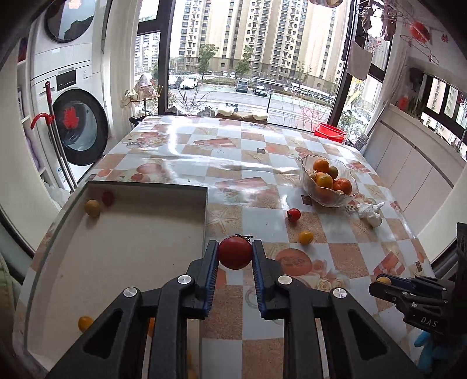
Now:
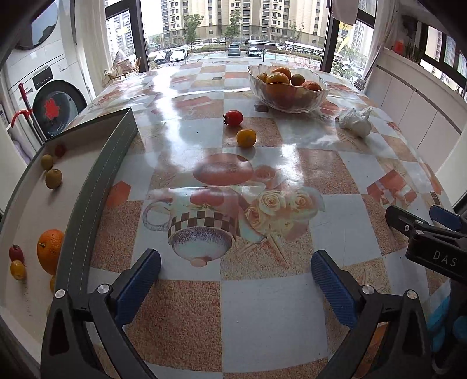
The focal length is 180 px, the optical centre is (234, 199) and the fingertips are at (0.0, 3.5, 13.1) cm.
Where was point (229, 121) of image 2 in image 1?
[291, 218]
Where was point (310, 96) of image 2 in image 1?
[345, 196]
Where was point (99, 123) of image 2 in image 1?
[169, 190]
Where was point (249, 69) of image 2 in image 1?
[300, 160]
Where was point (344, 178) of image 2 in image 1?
[361, 265]
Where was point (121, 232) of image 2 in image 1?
[228, 310]
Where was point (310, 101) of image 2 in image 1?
[344, 199]
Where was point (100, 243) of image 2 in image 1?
[209, 318]
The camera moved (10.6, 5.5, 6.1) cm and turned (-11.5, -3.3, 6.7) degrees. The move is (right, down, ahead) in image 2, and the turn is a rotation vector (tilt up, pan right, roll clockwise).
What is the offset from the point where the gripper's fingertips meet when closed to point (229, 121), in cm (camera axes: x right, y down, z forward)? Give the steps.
In image 1: (291, 218)
Lens distortion: small
Corrected for the turn = (291, 218) rotated by (11.5, 3.3, -6.7) degrees = (303, 174)
Disparity in x = 303 - 229 = 74 px
Pixels from centre = 303 - 234 = 69 px
Depth = (focal length * move right - pixels from centre * move ahead) / disparity = (180 * 10.6 - 69 * 6.1) / 74 = (1908 - 420.9) / 74 = 1487.1 / 74 = 20.1 cm
Right of the camera ≈ -0.6 cm
Down from the camera ≈ -9.3 cm
Offset = (right, down, depth) - fingertips = (-0.6, -9.3, 20.1) - (0.0, 3.5, 13.1) = (-0.6, -12.8, 7.0) cm
Between the fingers? no
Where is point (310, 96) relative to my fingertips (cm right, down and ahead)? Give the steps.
In image 1: (345, 196)
Lens distortion: too large to triangulate
Depth ≈ 18.7 cm
Right of the camera ≈ 9.7 cm
Down from the camera ≈ -13.1 cm
Offset = (right, down, depth) - fingertips = (9.7, -13.1, 18.7) - (0.0, 3.5, 13.1) = (9.7, -16.6, 5.6) cm
Between the fingers? no
